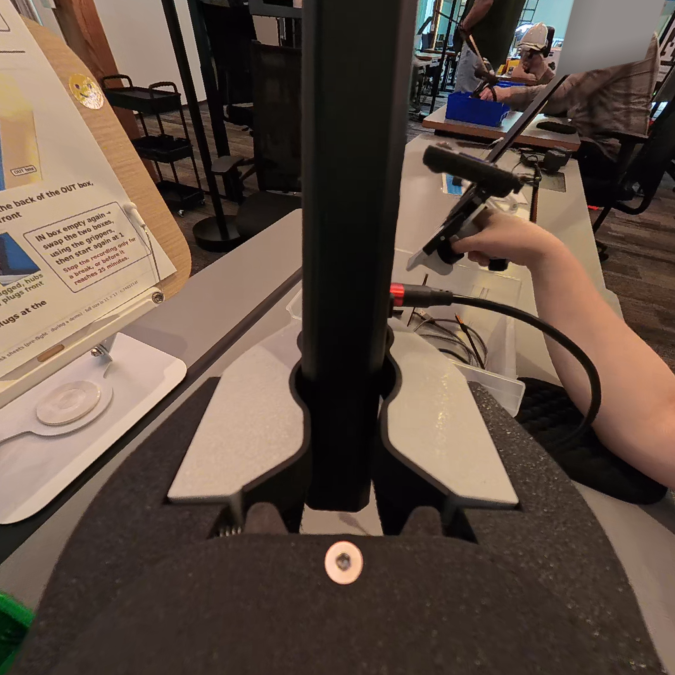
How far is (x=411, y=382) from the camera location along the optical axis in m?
0.09

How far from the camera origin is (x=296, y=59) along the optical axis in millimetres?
1325

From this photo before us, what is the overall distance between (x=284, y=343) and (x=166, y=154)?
2.51 meters

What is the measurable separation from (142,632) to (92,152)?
1.220 ft

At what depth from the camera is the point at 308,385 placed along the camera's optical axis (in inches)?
3.50

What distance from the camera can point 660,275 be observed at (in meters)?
2.03

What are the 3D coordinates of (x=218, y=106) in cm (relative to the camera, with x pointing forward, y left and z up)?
(214.2, 78.8, 152.8)

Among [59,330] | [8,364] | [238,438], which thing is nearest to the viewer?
[238,438]

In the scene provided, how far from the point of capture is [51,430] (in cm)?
35.6

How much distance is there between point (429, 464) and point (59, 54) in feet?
1.35

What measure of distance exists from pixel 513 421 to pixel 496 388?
283 millimetres

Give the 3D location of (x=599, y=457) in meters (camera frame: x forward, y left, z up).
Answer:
(0.351, -0.306, -0.141)

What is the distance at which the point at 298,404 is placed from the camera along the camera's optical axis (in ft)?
0.28

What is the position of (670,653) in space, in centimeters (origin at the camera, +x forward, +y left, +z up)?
(24.4, -27.7, -26.3)

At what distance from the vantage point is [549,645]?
0.04m

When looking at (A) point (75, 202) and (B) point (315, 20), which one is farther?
(A) point (75, 202)

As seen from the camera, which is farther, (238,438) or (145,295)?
(145,295)

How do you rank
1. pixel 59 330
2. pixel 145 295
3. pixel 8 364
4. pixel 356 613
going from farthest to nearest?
1. pixel 145 295
2. pixel 59 330
3. pixel 8 364
4. pixel 356 613

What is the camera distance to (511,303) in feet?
1.63

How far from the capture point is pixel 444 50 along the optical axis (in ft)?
16.02

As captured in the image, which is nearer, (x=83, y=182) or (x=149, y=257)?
(x=83, y=182)

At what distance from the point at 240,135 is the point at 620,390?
4.61 m

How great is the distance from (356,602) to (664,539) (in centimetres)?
45.6
